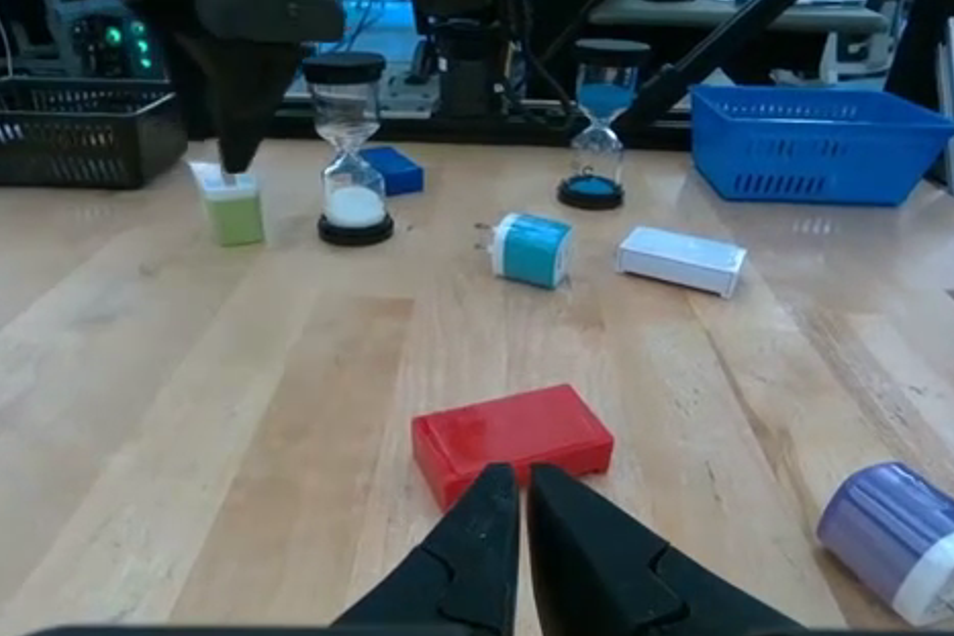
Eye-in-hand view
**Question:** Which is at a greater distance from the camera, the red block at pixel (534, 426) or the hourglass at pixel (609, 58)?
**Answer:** The hourglass.

